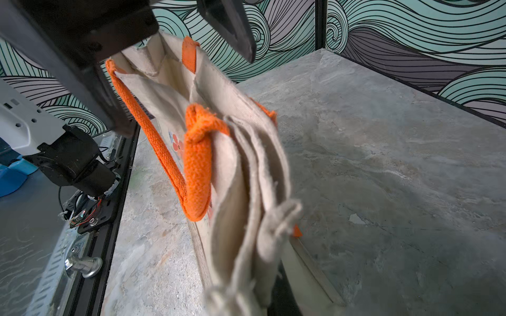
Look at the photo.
In the gripper frame, how far must I translate up or down so I'm aligned with the bag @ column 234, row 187? (Unit: cm) Just the number. Use signs: + is up.
Answer: 4.6
please estimate depth for the bag
(Unit: cm) Just the number.
Answer: 7.1
How much lateral travel brings the tool tip in line with the bag? (Unit: cm) Just the number. Use signs: + is right.
Answer: -1.0
